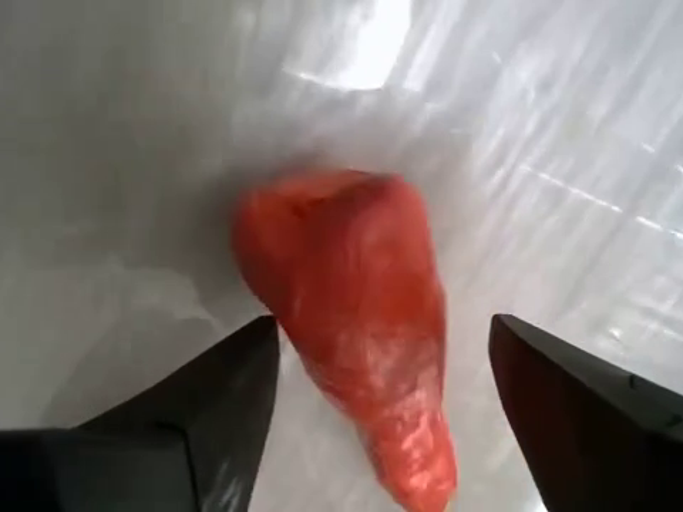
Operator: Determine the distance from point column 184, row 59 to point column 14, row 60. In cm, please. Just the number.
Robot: 3.3
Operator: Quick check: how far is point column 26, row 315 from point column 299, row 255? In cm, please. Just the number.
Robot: 7.5
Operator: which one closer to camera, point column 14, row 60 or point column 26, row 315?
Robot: point column 14, row 60
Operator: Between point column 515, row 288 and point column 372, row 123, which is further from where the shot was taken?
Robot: point column 515, row 288
